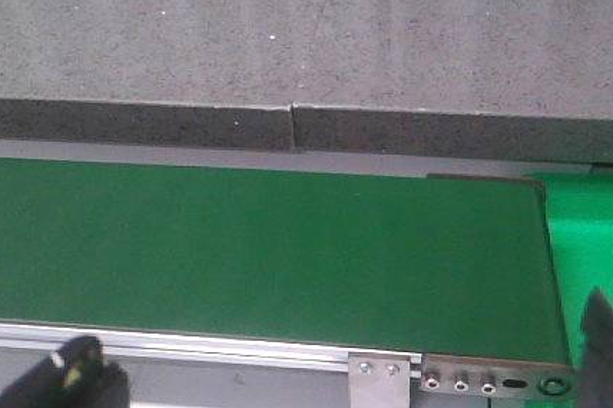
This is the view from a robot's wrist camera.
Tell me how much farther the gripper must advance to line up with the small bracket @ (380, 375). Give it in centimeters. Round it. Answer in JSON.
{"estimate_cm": 23}
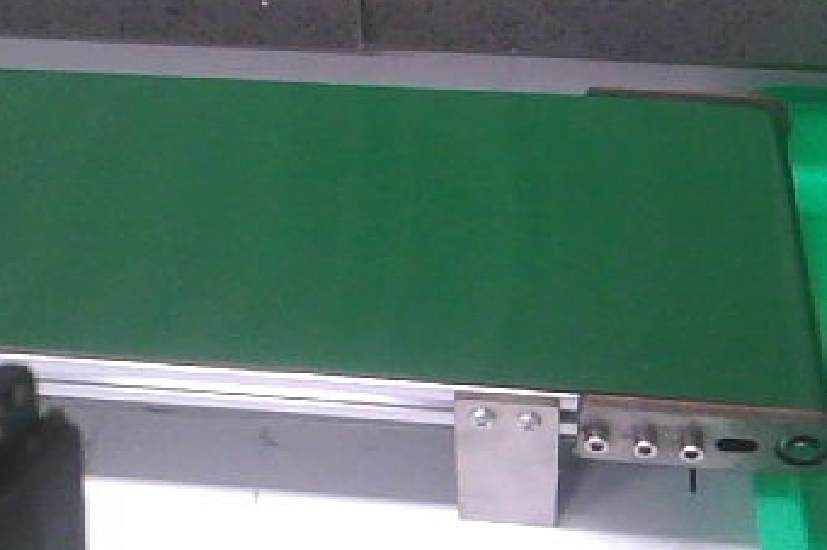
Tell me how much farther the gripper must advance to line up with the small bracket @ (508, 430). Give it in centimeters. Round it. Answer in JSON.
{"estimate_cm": 22}
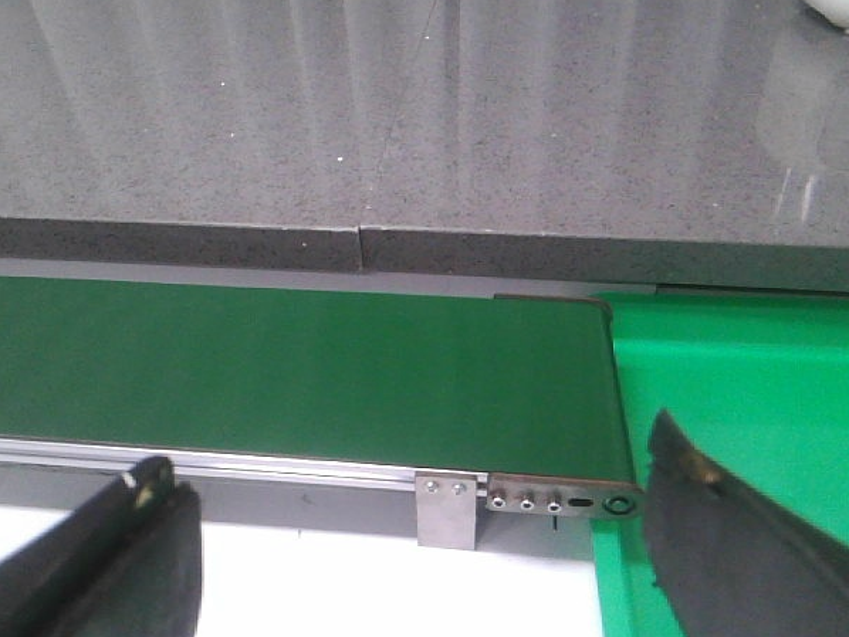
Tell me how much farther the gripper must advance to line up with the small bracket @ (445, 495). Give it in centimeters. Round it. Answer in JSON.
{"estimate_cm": 23}
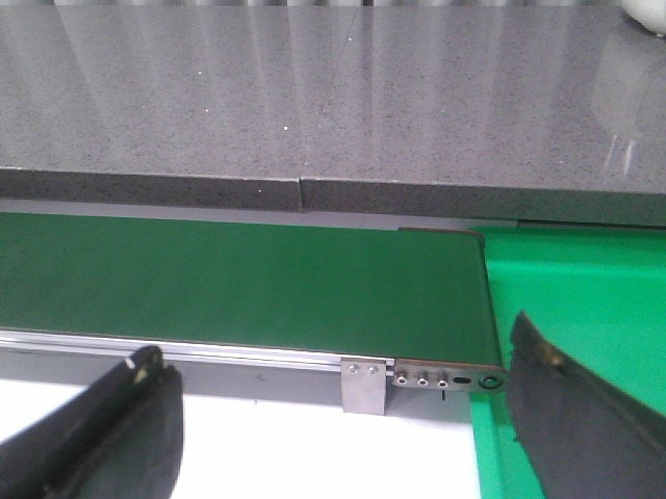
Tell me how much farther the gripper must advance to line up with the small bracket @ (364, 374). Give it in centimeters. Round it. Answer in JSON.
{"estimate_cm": 22}
